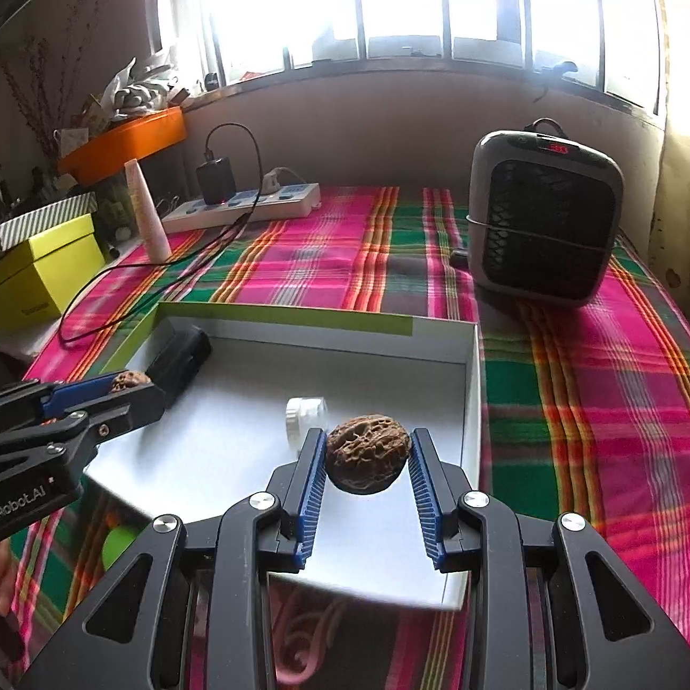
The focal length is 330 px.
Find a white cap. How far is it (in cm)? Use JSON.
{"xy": [306, 413], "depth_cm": 15.6}
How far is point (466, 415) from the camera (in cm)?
17.3
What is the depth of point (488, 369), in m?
0.202
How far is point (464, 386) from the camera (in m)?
0.191
